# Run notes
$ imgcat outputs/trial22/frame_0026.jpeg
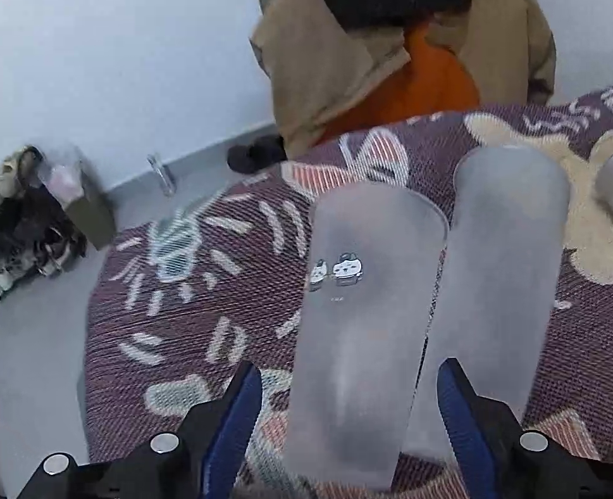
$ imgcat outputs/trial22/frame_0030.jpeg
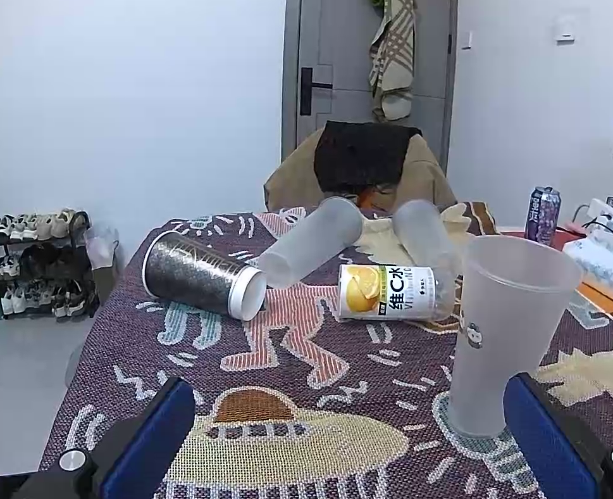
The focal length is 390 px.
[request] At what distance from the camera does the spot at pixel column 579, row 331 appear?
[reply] 39.2cm
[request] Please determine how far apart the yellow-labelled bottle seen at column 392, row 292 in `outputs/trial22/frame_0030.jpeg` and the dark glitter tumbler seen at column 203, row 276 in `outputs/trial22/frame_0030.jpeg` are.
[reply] 20.8cm
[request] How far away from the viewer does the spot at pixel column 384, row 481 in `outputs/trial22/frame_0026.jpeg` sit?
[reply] 15.3cm
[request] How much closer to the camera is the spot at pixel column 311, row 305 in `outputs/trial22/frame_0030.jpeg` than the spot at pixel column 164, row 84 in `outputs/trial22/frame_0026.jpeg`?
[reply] 86.1cm
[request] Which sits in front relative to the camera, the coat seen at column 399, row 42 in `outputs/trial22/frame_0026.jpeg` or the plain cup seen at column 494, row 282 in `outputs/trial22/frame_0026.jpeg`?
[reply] The plain cup
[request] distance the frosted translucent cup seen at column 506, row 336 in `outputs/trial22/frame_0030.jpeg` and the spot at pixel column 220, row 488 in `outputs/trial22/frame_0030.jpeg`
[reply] 22.1cm
